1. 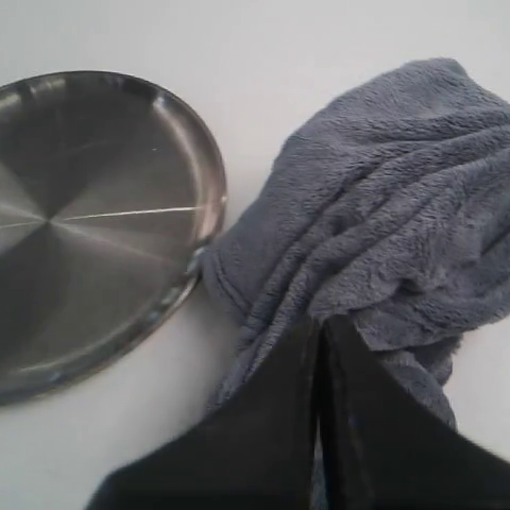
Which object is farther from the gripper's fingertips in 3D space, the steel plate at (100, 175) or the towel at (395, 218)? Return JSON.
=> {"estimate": "steel plate"}
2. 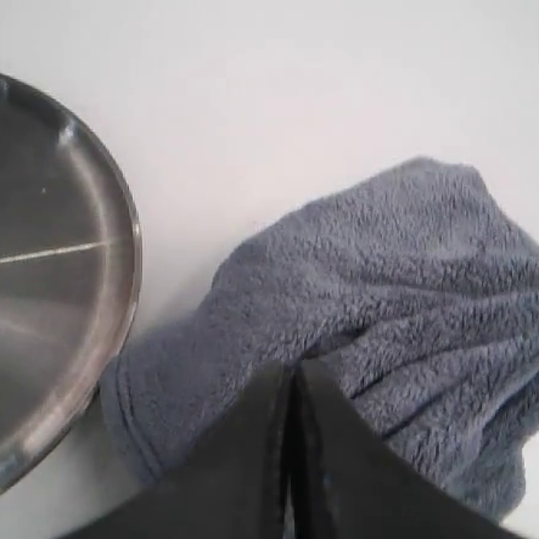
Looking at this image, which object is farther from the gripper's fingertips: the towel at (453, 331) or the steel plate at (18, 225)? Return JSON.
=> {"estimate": "steel plate"}
